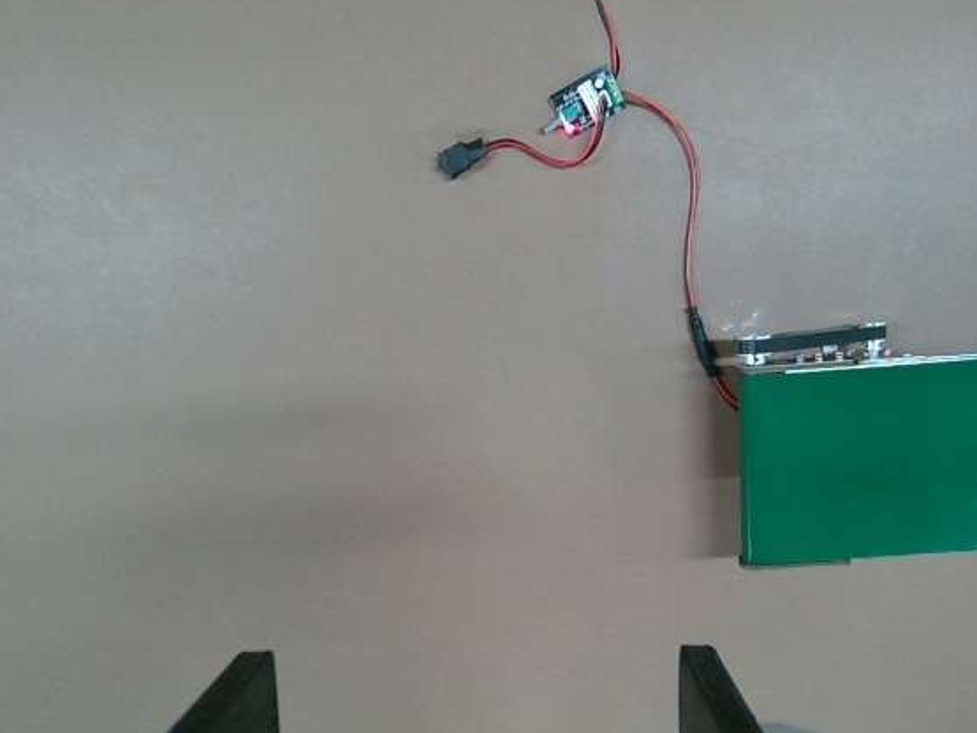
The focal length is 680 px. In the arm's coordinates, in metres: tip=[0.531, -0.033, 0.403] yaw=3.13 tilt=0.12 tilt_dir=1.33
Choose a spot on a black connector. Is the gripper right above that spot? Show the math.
Black connector: pixel (458, 159)
Where the gripper would land: (526, 380)
Gap right in the picture ≈ -0.048 m
Gap up in the picture ≈ 0.173 m
Picture right, in the arm's axes = (cos(yaw), sin(yaw)) = (cos(3.13), sin(3.13)) = (-1.000, 0.012)
Picture up, in the arm's axes = (-sin(yaw), cos(yaw)) = (-0.012, -1.000)
Move = gap right · picture right + gap up · picture up = -0.048 · (-1.000, 0.012) + 0.173 · (-0.012, -1.000) = (0.046, -0.174) m
Goal = tip + move = (0.531, -0.033) + (0.046, -0.174) = (0.577, -0.207) m
Length of the move = √(0.046² + (-0.174)²) = 0.180 m
Lined up (within 0.02 m)? 0.180 ≥ 0.02, so no
